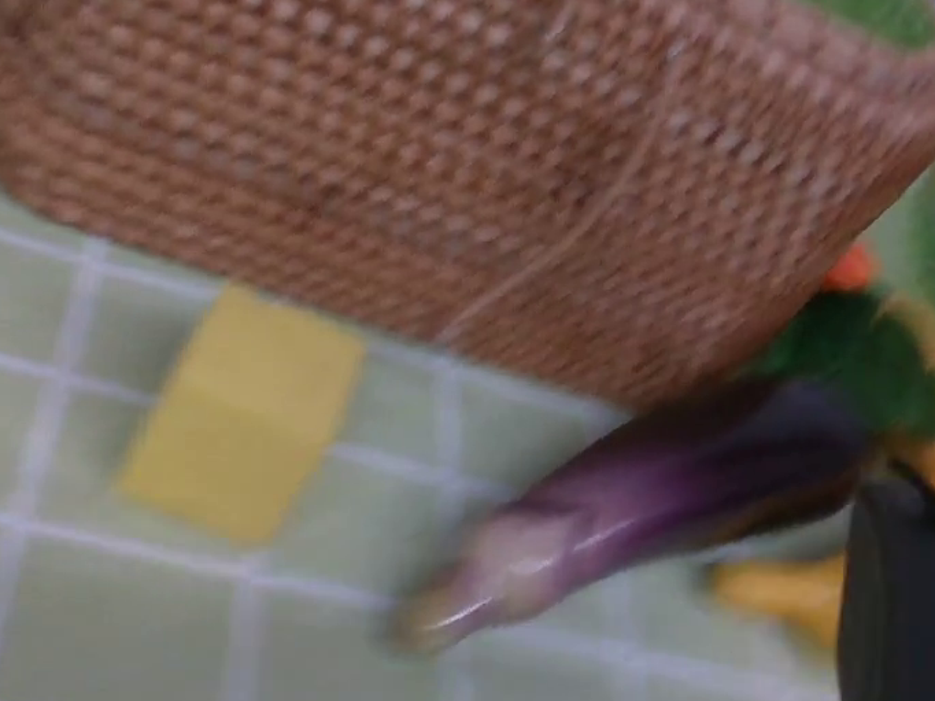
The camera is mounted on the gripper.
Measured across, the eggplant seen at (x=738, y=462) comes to three centimetres.
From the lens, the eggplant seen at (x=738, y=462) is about thirty-three centimetres away.
